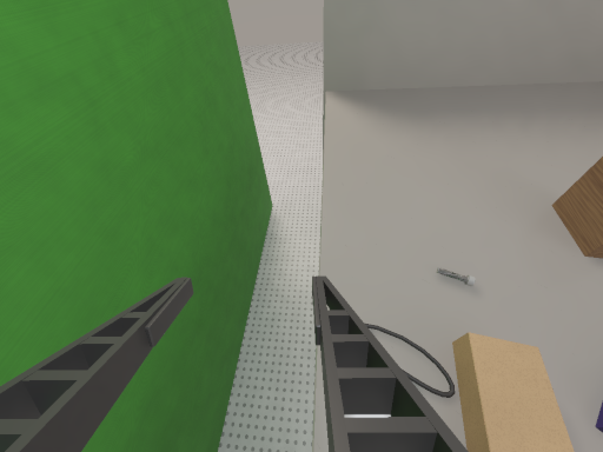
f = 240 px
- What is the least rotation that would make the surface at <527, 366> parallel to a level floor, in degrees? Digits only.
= 0
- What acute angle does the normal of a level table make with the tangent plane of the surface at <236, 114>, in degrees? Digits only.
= 0
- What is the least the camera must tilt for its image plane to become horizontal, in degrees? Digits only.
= 40
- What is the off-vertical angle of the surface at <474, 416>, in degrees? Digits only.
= 0
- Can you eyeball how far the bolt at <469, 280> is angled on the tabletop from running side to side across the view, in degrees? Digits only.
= 26
